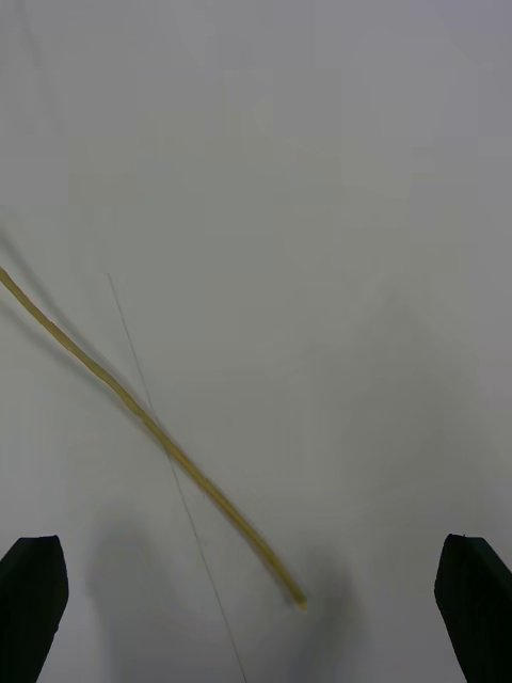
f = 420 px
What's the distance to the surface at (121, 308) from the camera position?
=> The depth is 0.144m.
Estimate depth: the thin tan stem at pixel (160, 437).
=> That's 0.134m.
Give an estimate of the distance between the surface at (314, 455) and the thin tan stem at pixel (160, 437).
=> Approximately 0.052m.
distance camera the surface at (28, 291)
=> 0.141m or so.
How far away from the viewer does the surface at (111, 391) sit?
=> Looks like 0.137m.
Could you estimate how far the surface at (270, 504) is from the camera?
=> It's about 0.136m away.
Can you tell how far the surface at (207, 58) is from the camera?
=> The depth is 0.179m.
